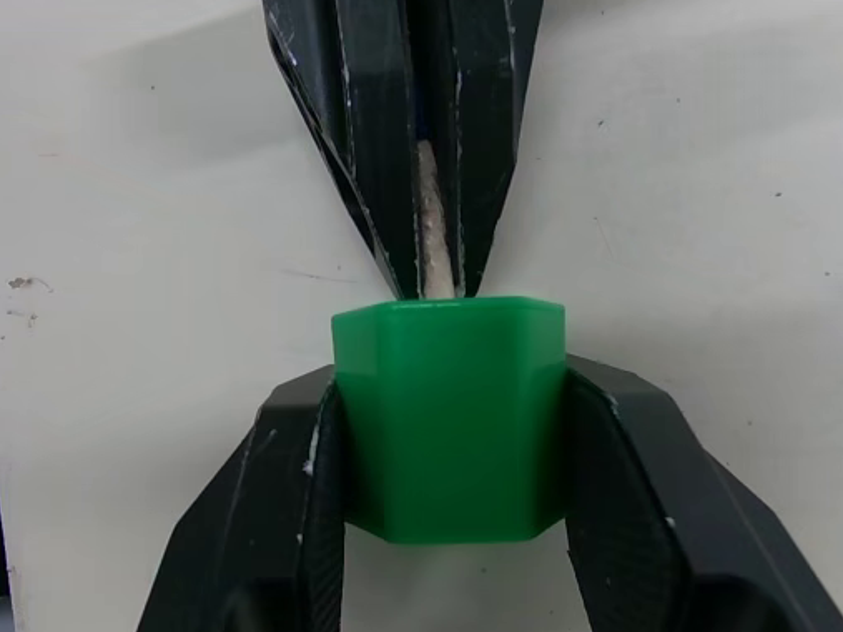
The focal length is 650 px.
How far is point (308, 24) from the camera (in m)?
0.086
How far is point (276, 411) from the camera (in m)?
0.075
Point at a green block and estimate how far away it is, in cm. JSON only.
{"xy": [448, 383], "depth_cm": 7.7}
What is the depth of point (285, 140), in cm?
11.2
